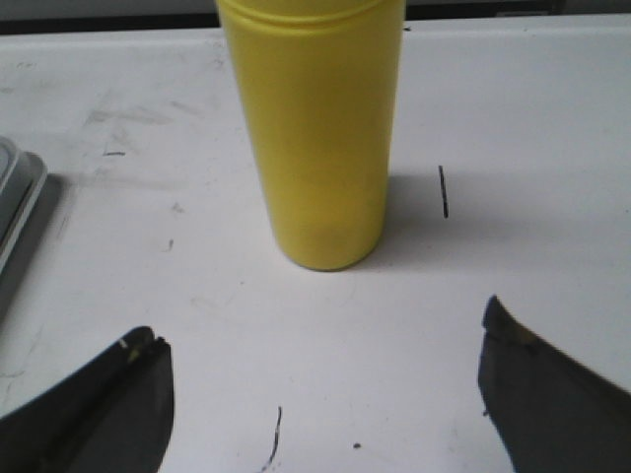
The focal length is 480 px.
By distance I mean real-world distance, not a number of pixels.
Question: Please estimate how far point (203, 249) lies from point (305, 154).
Answer: about 114 millimeters

Question: Please estimate how far point (571, 372) lies from point (76, 103).
Answer: about 358 millimeters

Question: Please estimate how far point (290, 79) lies from point (347, 306).
Answer: about 129 millimeters

Question: Tell me the distance between the camera and point (290, 79).
Answer: about 153 millimeters

